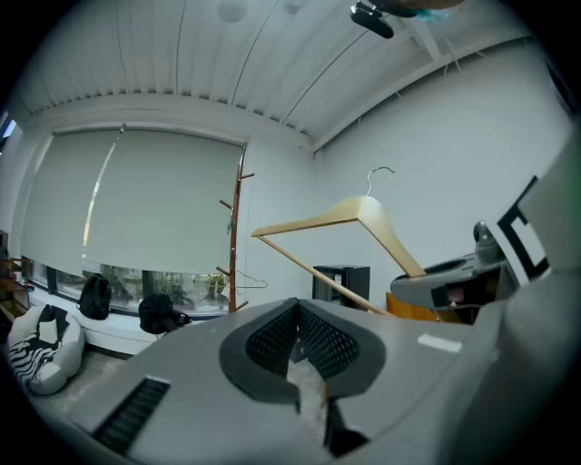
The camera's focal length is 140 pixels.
Input: Guess how far the spot at 321,177 is from the lens. Give it in feet. Round it. Leave out the unit.
Output: 6
Input: Who's closer to the camera, the coat stand at 233,248 or the spot at 341,257?
Output: coat stand at 233,248
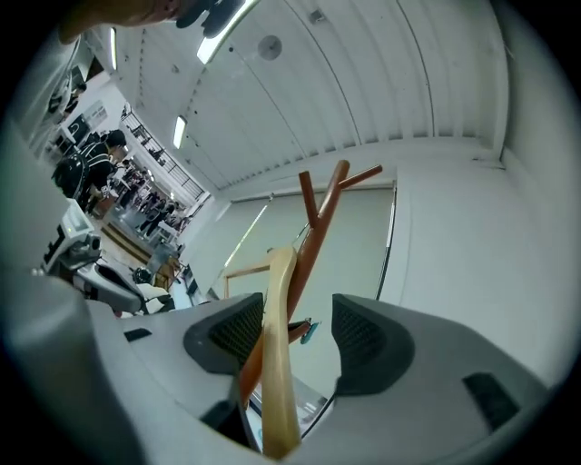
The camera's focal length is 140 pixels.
Input: Guess how far the spot at 252,189 is from the lens. Give it in feet. Round it. Leave out the unit.
Output: 8
Input: Who's closer to the camera, the spot at 297,185 or the spot at 349,151?
Output: spot at 349,151
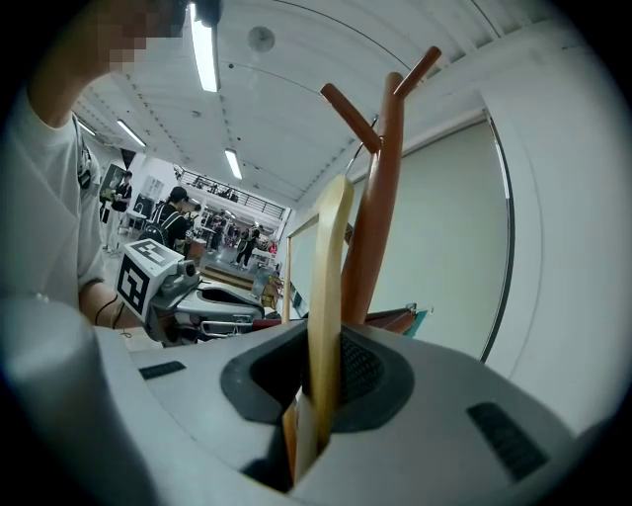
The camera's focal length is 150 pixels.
Input: Guess how far the spot at 395,230 is from the lens. Give it in feet. Round it. Leave out the unit.
Output: 3
Input: Who's closer to the camera, the spot at 256,174 or the stand at 382,209?
Output: stand at 382,209
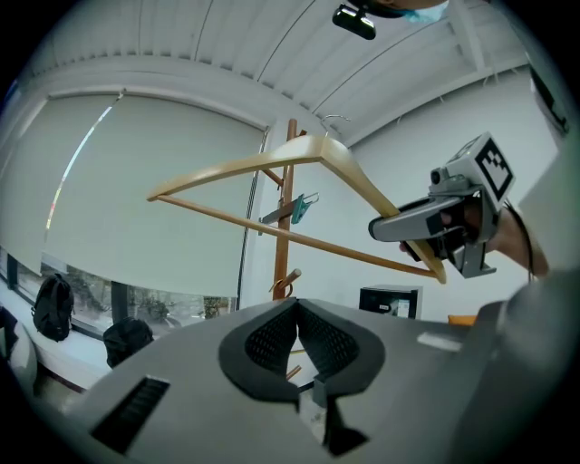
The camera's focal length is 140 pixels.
Input: Guess how far the spot at 213,314 is from the lens. Give it in feet. Round it. Leave out the unit.
Output: 3
Input: Who's closer to the camera, the spot at 250,278 or the stand at 285,224?
Output: stand at 285,224
